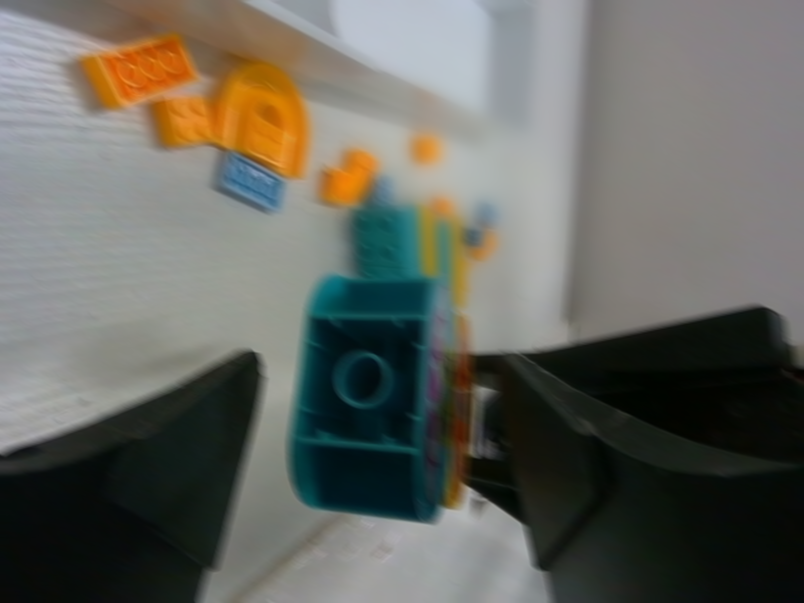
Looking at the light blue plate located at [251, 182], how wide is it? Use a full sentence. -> Side to side, the width of the light blue plate located at [251, 182] is about 0.018 m.
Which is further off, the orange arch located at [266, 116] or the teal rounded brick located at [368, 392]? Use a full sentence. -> Measured from the camera, the farther of the orange arch located at [266, 116] and the teal rounded brick located at [368, 392] is the orange arch.
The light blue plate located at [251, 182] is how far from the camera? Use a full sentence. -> The depth of the light blue plate located at [251, 182] is 0.210 m.
